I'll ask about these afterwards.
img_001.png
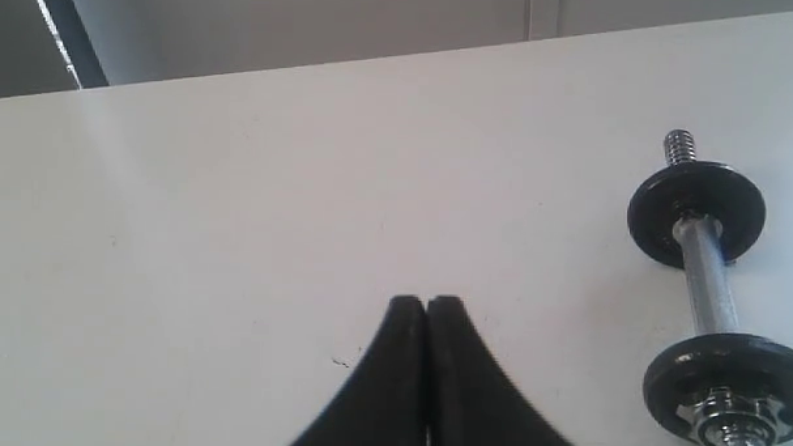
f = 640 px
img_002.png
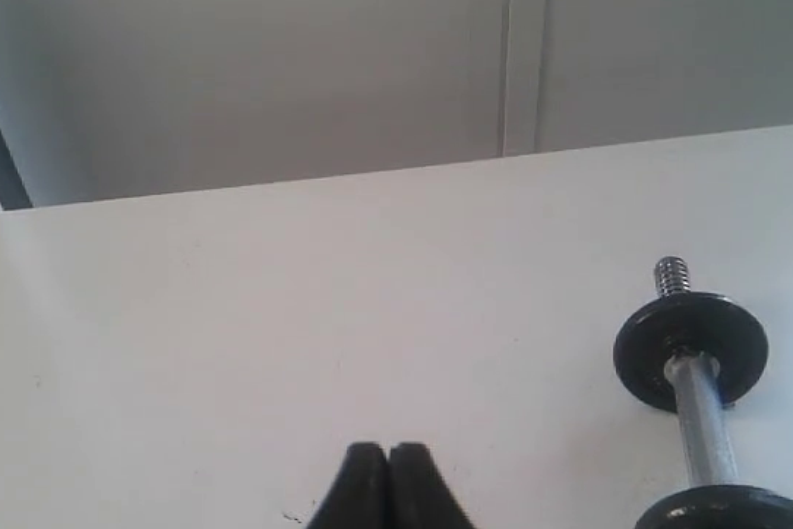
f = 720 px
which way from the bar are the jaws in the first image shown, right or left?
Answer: left
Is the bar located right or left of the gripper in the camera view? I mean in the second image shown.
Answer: right
